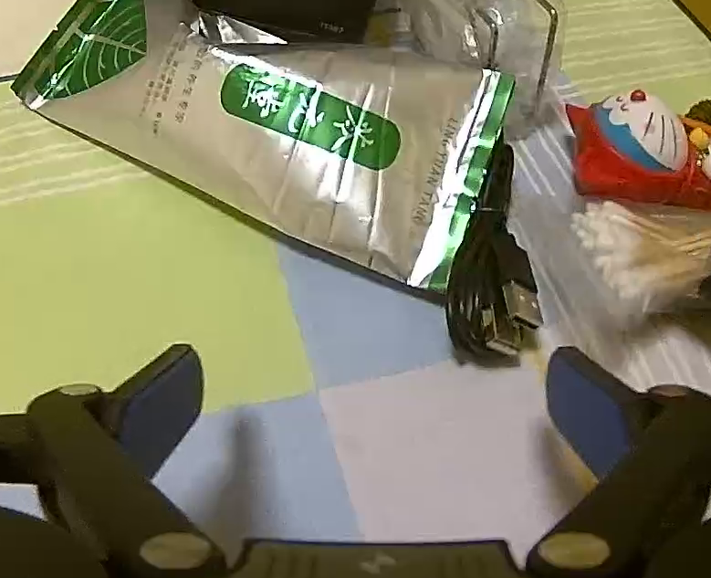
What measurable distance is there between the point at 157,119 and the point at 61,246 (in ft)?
0.19

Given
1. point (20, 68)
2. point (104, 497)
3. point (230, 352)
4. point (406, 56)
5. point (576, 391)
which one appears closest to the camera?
point (104, 497)

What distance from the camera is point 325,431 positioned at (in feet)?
0.67

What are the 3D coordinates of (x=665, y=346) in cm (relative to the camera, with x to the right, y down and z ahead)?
(10.8, 2.3, 22.1)

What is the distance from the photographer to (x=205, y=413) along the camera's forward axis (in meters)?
0.20

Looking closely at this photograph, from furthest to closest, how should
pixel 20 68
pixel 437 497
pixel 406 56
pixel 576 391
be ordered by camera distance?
pixel 20 68 > pixel 406 56 > pixel 437 497 > pixel 576 391

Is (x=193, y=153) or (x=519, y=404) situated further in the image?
(x=193, y=153)

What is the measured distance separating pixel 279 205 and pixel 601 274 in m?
0.11

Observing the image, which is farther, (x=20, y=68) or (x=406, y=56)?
(x=20, y=68)

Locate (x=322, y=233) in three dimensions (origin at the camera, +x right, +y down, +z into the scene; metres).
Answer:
(-0.011, -0.018, 0.224)

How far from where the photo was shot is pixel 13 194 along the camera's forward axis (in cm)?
24.1

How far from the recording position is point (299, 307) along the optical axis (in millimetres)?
225

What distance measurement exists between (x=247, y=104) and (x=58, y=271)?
0.294 feet

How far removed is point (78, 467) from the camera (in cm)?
7.8

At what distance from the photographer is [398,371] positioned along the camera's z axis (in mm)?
215

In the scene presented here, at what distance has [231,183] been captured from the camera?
0.23 metres

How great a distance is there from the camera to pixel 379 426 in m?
0.20

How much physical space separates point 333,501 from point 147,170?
142 millimetres

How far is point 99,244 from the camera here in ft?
0.77

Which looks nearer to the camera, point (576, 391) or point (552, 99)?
point (576, 391)

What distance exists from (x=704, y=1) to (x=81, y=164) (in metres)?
0.32

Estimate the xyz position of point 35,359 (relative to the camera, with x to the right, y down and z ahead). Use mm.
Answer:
(-106, 26, 209)

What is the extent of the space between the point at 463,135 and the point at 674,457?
16.4 centimetres
